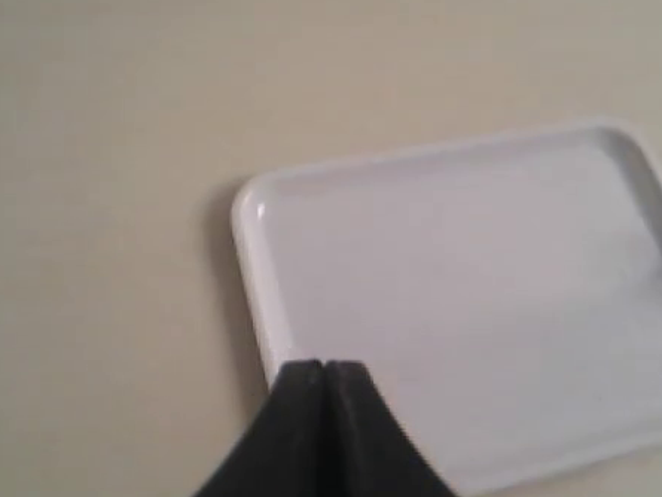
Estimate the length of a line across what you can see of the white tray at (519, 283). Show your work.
True span ≈ 18.8 cm
Edge pixels: (459, 142), (535, 476)
Span in the image = √((535 − 459)² + (476 − 142)²) = 343 px
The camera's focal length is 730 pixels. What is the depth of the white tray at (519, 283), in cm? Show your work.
Distance = focal length × true span ÷ span in the image = 730 × 18.8 ÷ 343 = 40.0 cm
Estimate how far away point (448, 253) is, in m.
0.411
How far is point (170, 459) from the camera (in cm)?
34.8
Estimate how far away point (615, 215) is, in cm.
43.4
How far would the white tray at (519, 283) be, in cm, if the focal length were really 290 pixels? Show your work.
Distance = focal length × true span ÷ span in the image = 290 × 18.8 ÷ 343 = 15.9 cm
